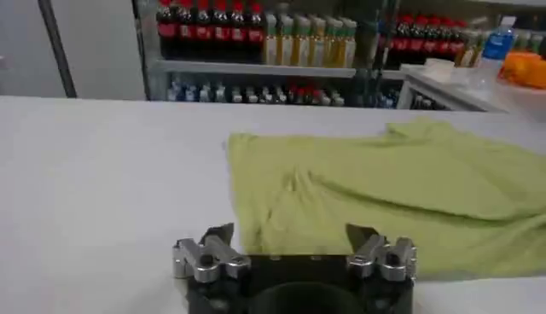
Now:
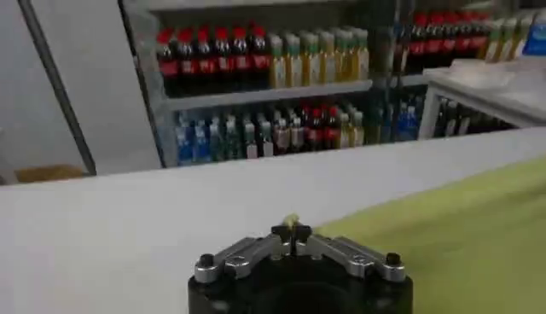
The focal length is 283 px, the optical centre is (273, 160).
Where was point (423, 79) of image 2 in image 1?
[400, 74]
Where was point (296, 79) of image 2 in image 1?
[286, 58]
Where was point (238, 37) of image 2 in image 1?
[236, 10]
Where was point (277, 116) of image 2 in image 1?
[265, 91]
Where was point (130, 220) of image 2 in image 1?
[120, 129]
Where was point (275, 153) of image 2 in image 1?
hidden
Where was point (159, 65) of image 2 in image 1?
[158, 25]
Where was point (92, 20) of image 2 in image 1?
out of view
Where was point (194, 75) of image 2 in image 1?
[190, 40]
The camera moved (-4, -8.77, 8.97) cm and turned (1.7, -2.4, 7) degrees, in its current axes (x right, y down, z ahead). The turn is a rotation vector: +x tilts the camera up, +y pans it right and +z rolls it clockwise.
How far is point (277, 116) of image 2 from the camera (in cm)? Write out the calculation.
Same point in image 1: (265, 91)
Lens distortion: small
Corrected for the turn = (265, 91) rotated by (-1.7, 2.4, -7) degrees = (269, 101)
Disparity in y = 101 − 116 = -15 px
Pixels from centre = 101 − 160 = -59 px
Depth = (focal length × move down − pixels from centre × move ahead) ÷ disparity = (283 × (-8.77) − (-59) × 8.97) ÷ (-15) = (-2481.91 − (-529.23)) ÷ (-15) = -1952.68 ÷ (-15) = 130.2 cm
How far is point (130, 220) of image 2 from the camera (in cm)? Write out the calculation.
Same point in image 1: (120, 129)
Lens distortion: small
Corrected for the turn = (120, 129) rotated by (-1.7, 2.4, -7) degrees = (133, 156)
Disparity in y = 156 − 220 = -64 px
Pixels from centre = 156 − 160 = -4 px
Depth = (focal length × move down − pixels from centre × move ahead) ÷ disparity = (283 × (-8.77) − (-4) × 8.97) ÷ (-64) = (-2481.91 − (-35.88)) ÷ (-64) = -2446.03 ÷ (-64) = 38.2 cm
